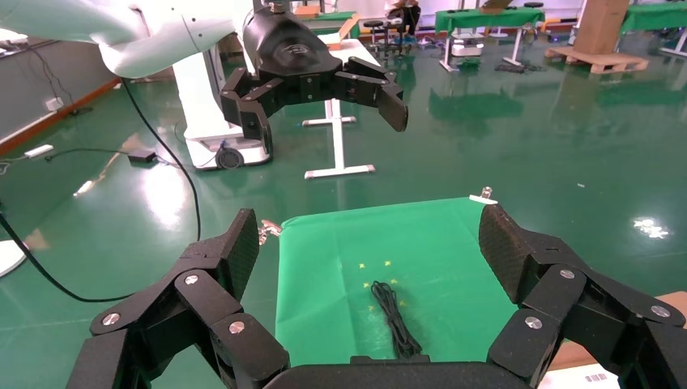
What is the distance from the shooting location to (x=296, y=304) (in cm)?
73.2

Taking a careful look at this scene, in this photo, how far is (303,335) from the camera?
670mm
